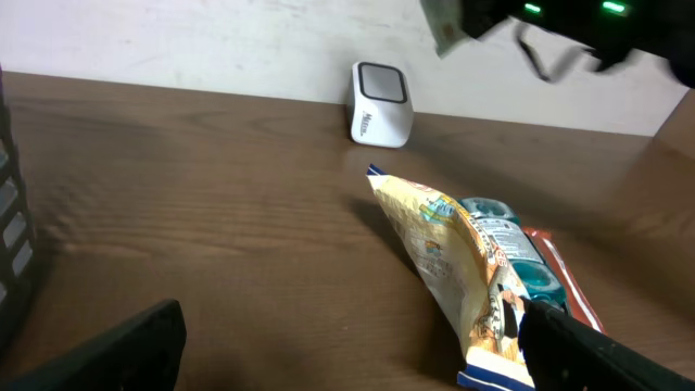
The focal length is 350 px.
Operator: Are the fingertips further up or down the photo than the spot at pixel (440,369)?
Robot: Up.
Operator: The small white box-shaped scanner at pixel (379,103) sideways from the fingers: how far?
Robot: 4.1 cm right.
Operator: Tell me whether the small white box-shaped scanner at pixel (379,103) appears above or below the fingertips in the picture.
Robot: Above.
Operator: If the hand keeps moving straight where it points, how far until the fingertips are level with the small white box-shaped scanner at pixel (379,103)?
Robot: 43.2 cm.
